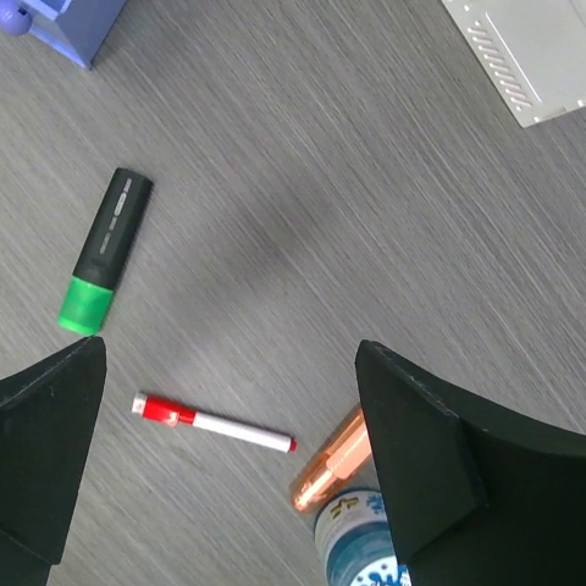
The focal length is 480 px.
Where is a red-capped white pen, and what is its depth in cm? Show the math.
Location: (213, 423)
Endpoints: (133, 402), (295, 448)
Size in pixels = √((295 − 133)² + (448 − 402)²) = 168 px
Actual size ≈ 11.2 cm
Distance = focal length × actual size ÷ size in pixels = 480 × 11.2 ÷ 168 = 32.0 cm
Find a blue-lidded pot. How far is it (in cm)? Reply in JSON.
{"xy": [358, 542], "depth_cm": 27.9}
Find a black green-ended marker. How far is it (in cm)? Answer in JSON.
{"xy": [104, 250], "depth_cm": 29.2}
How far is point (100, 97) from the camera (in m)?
0.30
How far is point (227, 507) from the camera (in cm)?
33.0
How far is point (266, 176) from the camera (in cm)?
30.6
